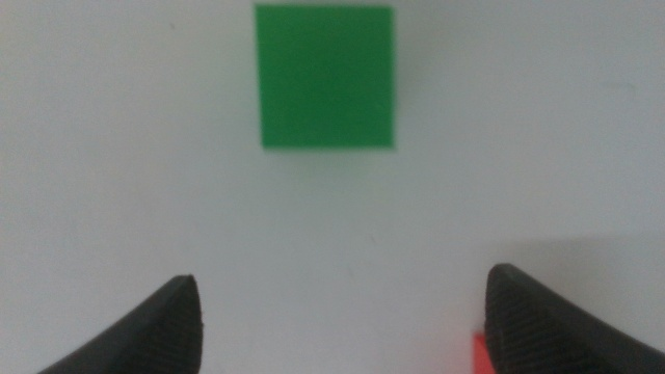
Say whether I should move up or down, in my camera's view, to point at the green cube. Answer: Up.
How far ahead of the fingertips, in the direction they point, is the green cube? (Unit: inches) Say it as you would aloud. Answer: Four inches.
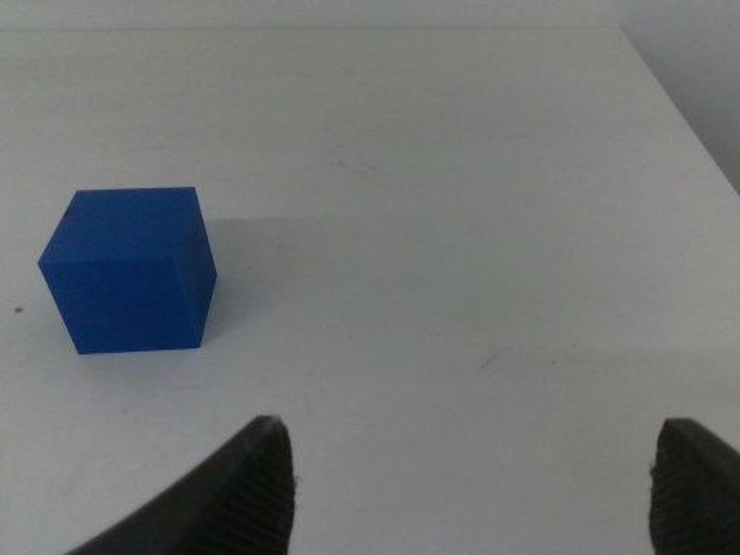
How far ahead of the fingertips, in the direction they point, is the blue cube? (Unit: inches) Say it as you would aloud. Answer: Six inches.
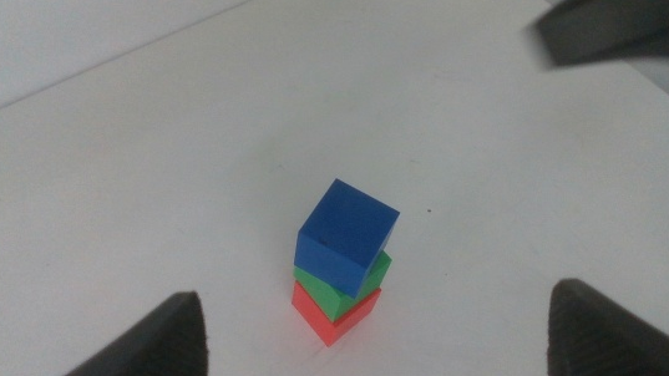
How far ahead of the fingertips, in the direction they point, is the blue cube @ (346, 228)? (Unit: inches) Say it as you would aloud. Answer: Nine inches.
